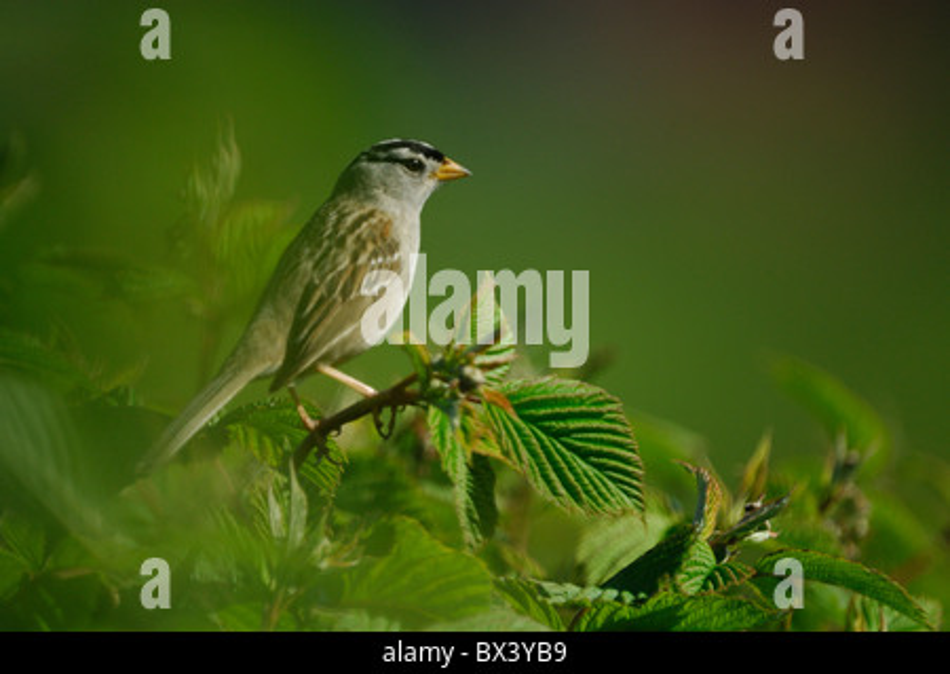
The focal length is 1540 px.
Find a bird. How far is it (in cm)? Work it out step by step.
Pixel: (328, 284)
Endpoints: (150, 470), (438, 153)
Apparent span = sqrt((438 - 150)^2 + (470 - 153)^2) = 428 px
Actual span: about 14.5 cm
Distance = focal length * actual span / apparent span = 1540 * 14.5 / 428 = 52.2 cm
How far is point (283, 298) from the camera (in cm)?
49.6
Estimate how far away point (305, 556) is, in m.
0.289
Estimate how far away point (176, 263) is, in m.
0.351
